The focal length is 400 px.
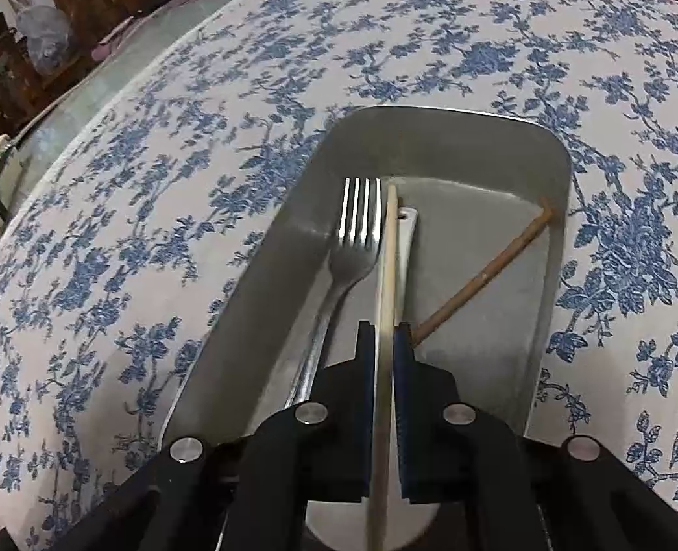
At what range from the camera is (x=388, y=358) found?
0.393 ft

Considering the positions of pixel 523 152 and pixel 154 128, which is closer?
pixel 523 152

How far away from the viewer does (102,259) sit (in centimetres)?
28.8

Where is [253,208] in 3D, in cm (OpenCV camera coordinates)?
(-5.9, -4.5, 26.5)

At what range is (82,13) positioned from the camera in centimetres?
115.1

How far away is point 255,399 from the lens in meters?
0.19

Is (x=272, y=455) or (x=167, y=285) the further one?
(x=167, y=285)

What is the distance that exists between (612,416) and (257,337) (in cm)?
16.6

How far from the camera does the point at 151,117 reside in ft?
1.28

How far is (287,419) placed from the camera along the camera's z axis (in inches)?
3.21

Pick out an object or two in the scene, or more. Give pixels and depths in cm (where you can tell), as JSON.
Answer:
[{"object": "pale chopstick", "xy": [385, 293]}, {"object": "brown chopstick", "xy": [483, 277], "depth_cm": 19.0}, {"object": "fork", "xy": [350, 254], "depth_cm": 21.6}, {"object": "metal tray", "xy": [450, 137], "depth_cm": 19.8}]

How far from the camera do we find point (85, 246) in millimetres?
304

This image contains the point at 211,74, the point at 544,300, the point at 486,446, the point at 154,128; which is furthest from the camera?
the point at 211,74

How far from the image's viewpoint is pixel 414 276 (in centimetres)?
20.3

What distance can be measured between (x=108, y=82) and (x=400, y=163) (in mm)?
589

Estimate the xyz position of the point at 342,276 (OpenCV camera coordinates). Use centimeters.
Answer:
(0.2, 0.1, 21.2)

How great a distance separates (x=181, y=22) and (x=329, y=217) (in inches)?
25.02

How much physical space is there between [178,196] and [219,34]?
0.33 meters
